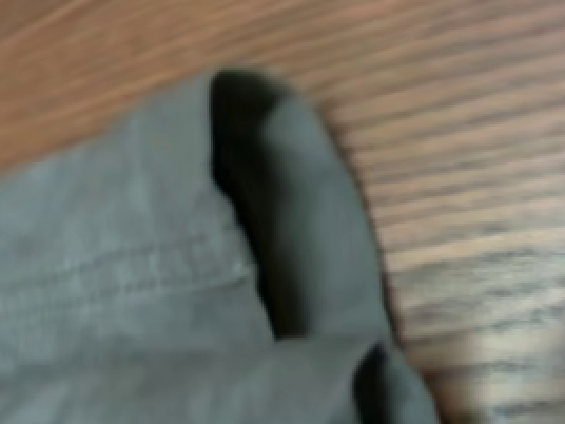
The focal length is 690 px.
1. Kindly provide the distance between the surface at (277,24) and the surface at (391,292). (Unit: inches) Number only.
2.6
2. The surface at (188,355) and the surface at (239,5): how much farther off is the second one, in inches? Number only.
0.9
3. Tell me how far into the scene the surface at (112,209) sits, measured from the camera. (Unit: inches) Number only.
6.0
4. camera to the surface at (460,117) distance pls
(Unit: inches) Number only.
5.3
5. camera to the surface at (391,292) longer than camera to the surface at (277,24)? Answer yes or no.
No.
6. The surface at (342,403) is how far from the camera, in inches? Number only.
4.7
